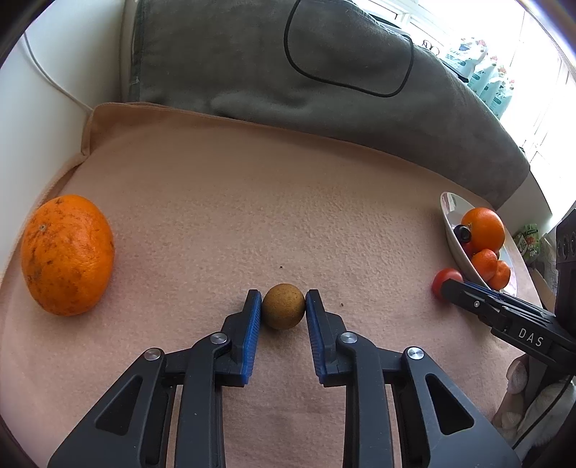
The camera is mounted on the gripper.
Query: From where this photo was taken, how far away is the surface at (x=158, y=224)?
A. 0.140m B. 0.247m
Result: A
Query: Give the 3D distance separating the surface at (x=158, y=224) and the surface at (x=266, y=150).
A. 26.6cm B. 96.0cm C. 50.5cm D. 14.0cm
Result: D
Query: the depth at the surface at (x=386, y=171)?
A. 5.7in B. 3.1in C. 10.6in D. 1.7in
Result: C
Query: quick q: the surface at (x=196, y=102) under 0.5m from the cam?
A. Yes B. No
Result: A
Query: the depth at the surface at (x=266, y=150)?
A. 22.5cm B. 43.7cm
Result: A
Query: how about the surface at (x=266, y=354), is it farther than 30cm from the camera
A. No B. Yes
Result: A
